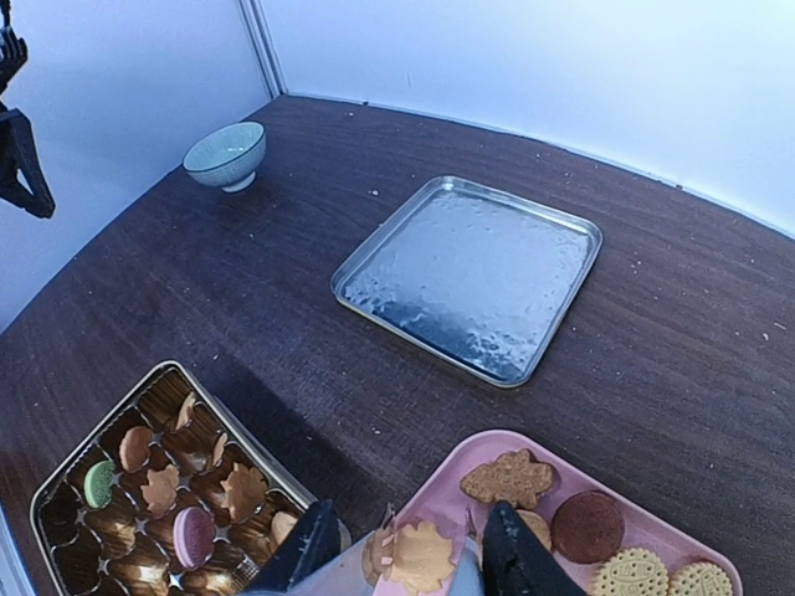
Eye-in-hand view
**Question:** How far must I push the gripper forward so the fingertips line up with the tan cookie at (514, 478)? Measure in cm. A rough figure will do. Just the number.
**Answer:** 11

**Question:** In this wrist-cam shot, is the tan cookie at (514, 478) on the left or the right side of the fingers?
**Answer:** right

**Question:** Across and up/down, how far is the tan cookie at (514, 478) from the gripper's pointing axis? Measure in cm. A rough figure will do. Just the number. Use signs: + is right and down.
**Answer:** (6, 11)

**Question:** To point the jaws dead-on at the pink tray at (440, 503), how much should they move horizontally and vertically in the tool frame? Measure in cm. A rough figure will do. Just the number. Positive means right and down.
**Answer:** (2, 12)

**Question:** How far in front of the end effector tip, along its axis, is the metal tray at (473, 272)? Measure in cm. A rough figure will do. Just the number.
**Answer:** 27

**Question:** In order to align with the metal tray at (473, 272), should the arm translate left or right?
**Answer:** right

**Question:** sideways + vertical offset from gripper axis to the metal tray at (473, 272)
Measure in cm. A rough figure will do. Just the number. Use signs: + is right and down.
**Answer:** (6, 4)

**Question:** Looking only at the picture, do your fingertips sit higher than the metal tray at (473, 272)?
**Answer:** no

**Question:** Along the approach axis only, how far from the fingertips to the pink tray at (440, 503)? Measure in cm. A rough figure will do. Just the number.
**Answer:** 10

